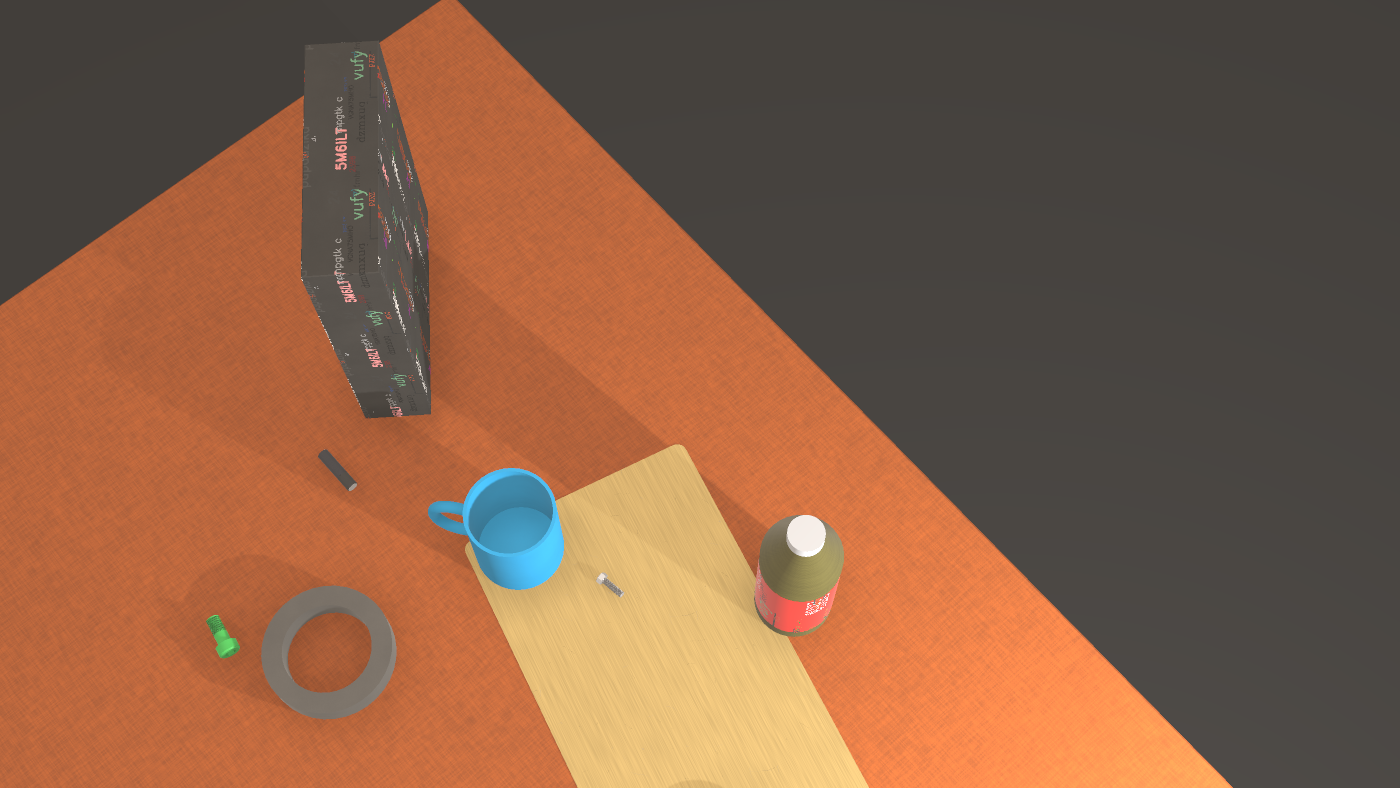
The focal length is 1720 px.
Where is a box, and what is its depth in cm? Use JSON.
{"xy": [365, 229], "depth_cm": 131.8}
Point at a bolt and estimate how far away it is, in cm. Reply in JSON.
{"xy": [222, 637], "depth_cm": 147.2}
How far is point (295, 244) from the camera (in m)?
1.635
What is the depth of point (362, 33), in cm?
273.1
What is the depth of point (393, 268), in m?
1.383
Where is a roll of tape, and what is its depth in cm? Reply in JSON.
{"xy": [300, 616], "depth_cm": 147.2}
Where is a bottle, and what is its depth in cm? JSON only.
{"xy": [797, 575], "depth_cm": 136.0}
